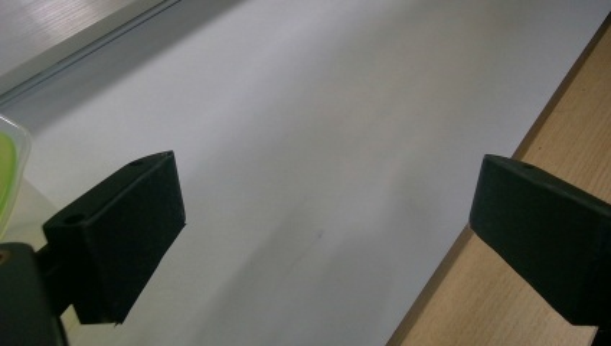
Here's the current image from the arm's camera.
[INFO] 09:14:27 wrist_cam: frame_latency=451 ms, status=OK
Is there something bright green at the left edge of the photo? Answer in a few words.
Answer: Yes, there is.
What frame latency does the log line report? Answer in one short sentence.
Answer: The log line reports a frame latency of 451 ms.
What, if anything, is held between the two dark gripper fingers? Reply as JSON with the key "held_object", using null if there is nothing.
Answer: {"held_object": null}
Is the distance from the camera to the surface at 0,114 smaller than the distance from the camera to the wooden strip at 476,287?
Answer: no
How far does the surface at 134,59 lie from the point of view of this shot? Roughly is fine.
Answer: 21 centimetres
How far is the wooden strip at 476,287 located from the surface at 134,59? Roughly is fine.
Answer: 24 centimetres
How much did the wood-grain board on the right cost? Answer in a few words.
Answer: Can't tell from the photo.
